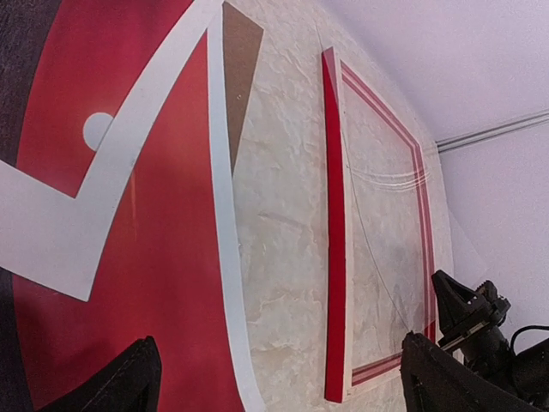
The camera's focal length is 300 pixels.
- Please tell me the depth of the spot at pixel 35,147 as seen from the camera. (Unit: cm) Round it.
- Depth: 13cm.
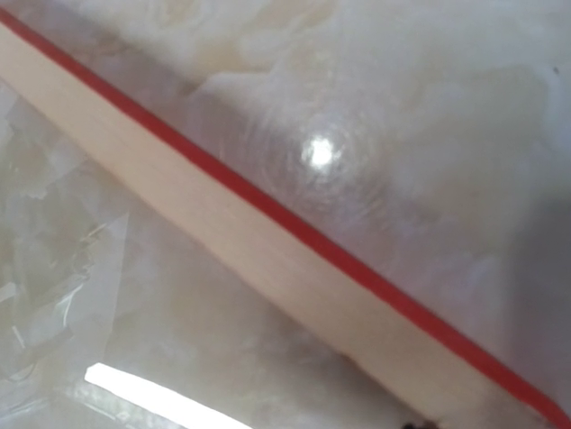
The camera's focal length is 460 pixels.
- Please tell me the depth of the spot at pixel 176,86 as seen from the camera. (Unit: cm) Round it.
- Depth: 13cm.
